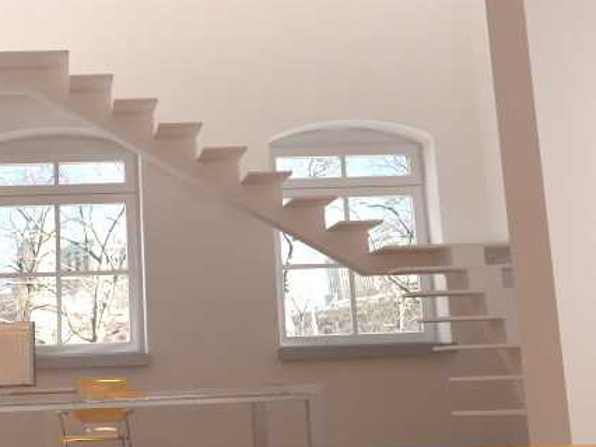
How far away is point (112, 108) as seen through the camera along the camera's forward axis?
855 cm

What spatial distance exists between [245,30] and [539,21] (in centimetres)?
417

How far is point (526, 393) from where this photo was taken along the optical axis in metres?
6.11

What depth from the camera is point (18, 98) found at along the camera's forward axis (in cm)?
931

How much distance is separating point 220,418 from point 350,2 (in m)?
3.40

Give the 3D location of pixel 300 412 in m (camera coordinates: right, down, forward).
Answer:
(0.00, 1.39, 9.40)

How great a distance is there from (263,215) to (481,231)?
1910 mm

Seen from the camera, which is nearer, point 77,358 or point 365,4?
point 77,358

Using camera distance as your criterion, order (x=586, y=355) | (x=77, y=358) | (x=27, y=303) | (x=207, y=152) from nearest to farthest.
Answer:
1. (x=586, y=355)
2. (x=207, y=152)
3. (x=77, y=358)
4. (x=27, y=303)

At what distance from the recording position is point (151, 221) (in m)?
9.37

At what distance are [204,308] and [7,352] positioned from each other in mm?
2362

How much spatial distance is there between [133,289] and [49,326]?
190 cm

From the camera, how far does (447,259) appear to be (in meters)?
8.71

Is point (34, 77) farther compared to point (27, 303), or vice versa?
point (27, 303)

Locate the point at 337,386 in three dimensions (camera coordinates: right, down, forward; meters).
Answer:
(0.28, 1.20, 9.48)

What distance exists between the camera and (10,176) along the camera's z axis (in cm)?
1129

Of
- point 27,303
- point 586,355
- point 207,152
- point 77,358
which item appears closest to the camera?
point 586,355

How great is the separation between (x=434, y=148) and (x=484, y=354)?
1598 mm

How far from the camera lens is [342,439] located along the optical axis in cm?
943

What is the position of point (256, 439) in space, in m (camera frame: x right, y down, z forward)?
(-0.28, 1.41, 8.36)

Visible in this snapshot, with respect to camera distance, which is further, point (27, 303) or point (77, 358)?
point (27, 303)

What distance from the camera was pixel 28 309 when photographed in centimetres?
1118

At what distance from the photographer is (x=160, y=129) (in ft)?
27.7
